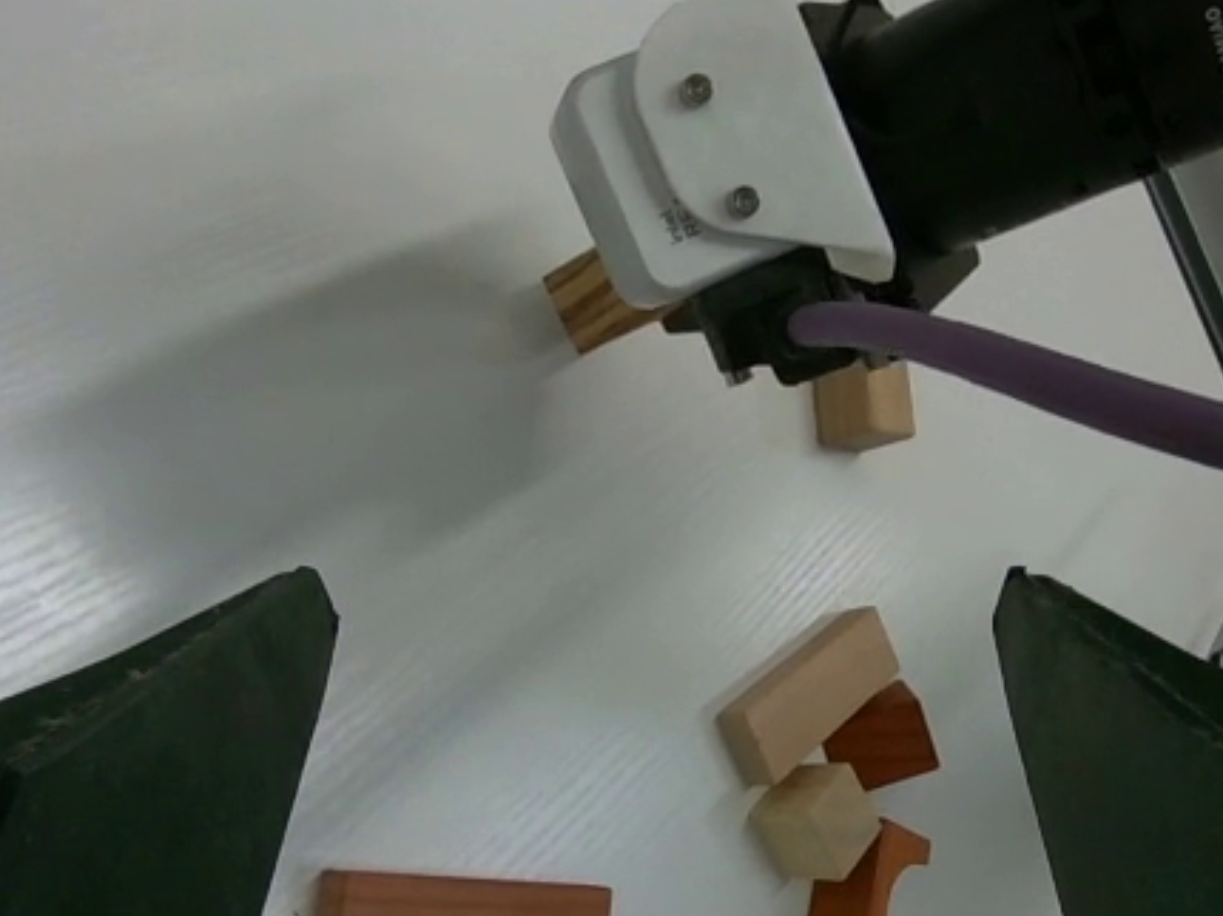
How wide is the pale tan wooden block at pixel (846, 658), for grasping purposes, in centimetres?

The pale tan wooden block at pixel (846, 658) measures 3.3 cm across.

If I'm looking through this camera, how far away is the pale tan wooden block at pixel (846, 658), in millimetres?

The pale tan wooden block at pixel (846, 658) is at a depth of 438 mm.

